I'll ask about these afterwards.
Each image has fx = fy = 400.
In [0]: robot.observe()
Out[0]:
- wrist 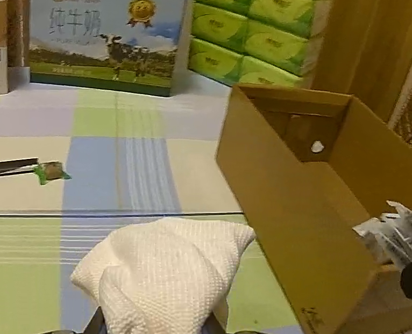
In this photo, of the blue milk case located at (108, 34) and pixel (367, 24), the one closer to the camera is the blue milk case located at (108, 34).
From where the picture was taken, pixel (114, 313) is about 12.5 cm away.
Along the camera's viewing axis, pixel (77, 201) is 47.8 cm out.
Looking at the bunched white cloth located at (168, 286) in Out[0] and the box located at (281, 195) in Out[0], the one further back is the box.
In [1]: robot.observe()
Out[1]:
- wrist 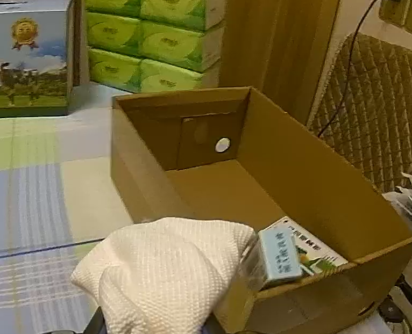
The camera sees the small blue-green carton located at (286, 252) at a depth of 28.5 cm.
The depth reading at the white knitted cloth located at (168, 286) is 13.5 cm.
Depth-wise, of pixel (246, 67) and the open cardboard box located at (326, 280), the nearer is the open cardboard box located at (326, 280).
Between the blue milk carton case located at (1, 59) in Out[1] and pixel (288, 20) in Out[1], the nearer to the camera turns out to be the blue milk carton case located at (1, 59) in Out[1].
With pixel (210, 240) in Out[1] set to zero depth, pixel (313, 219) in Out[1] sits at 35.3 cm.
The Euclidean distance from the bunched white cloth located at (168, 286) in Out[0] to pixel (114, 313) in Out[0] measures 2.1 cm.
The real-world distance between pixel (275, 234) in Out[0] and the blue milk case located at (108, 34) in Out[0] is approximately 46.9 cm.
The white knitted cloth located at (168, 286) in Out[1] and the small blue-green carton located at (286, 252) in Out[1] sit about 16.7 cm from each other.
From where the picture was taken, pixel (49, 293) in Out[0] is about 35.9 cm away.
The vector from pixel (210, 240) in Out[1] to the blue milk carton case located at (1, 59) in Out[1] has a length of 61.2 cm.
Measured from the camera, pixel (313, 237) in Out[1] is 48.3 cm away.
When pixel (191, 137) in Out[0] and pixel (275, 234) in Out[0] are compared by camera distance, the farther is pixel (191, 137) in Out[0].
